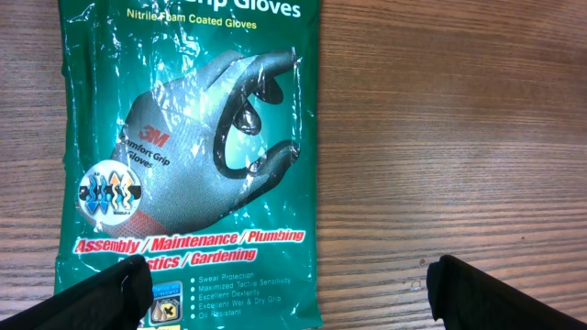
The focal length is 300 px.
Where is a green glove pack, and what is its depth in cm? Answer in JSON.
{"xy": [190, 71], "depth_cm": 15.3}
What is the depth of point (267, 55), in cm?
16.3
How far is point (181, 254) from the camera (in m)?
0.15
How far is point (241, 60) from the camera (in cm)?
15.9
